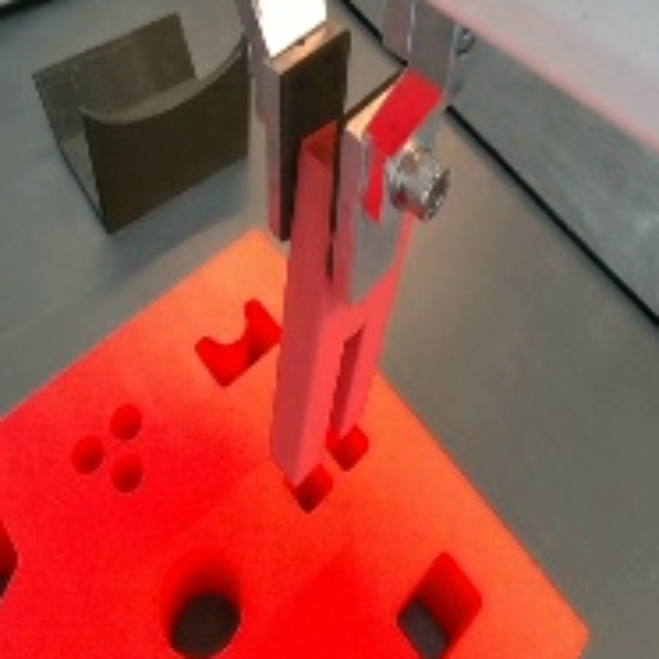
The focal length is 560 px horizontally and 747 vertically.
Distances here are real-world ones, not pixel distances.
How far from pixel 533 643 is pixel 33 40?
500 mm

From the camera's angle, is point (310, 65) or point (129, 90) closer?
point (310, 65)

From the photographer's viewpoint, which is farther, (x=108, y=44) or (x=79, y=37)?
(x=79, y=37)

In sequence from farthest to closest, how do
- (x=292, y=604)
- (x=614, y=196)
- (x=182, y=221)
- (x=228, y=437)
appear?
(x=614, y=196), (x=182, y=221), (x=228, y=437), (x=292, y=604)

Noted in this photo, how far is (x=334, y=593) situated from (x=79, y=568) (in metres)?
0.109

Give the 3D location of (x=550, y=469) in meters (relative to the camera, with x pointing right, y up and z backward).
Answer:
(0.132, -0.063, -0.337)

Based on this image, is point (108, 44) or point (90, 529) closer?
point (90, 529)

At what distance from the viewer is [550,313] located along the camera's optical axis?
0.394 meters

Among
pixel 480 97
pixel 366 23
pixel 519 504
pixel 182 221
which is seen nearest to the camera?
pixel 519 504

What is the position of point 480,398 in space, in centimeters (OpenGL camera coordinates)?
(9.4, -3.3, -35.4)

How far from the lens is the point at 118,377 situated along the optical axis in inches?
10.63

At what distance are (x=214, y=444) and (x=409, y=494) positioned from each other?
0.094m

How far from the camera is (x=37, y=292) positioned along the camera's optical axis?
34.8 cm

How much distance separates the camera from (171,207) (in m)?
0.396

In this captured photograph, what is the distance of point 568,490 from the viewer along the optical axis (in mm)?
331

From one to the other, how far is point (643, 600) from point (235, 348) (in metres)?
0.243

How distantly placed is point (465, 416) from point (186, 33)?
0.353 meters

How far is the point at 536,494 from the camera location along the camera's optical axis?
1.076ft

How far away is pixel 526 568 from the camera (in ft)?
0.829

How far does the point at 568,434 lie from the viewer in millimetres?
350

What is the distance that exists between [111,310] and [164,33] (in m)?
0.191

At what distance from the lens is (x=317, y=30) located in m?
0.124

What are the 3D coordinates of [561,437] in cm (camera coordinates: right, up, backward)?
(14.2, -5.0, -34.8)
